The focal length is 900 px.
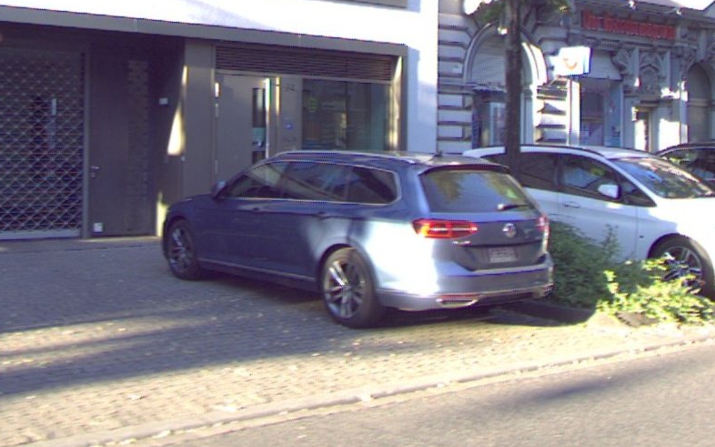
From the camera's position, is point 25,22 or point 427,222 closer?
point 427,222

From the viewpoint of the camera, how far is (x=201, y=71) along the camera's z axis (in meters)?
13.4

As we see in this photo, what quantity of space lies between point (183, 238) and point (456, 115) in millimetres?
8355

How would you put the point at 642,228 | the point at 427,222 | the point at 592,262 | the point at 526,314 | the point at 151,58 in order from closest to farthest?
the point at 427,222 → the point at 526,314 → the point at 592,262 → the point at 642,228 → the point at 151,58

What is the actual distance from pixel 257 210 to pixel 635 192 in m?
4.58

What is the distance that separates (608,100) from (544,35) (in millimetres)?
2973

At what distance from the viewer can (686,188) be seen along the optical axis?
1099 cm

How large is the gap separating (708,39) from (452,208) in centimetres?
1663

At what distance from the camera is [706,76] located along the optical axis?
75.0 ft

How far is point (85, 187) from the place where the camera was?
1323cm

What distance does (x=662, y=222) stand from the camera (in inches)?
417

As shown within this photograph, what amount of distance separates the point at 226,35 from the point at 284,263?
6258 millimetres

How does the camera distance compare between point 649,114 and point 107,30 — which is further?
point 649,114

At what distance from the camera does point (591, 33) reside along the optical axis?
64.0ft

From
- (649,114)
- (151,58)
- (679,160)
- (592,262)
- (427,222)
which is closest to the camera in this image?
(427,222)

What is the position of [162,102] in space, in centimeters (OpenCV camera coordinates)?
(-302, -179, 1358)

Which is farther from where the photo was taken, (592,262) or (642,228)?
(642,228)

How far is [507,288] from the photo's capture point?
790 centimetres

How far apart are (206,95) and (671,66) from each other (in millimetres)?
12123

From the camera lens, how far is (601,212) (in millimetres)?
11142

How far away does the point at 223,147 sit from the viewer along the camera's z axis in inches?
540

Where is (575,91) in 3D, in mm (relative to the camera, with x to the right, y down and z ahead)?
(5317, -3196, 23375)

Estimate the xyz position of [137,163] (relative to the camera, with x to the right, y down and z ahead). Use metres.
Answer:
(-3.62, -0.93, 14.41)
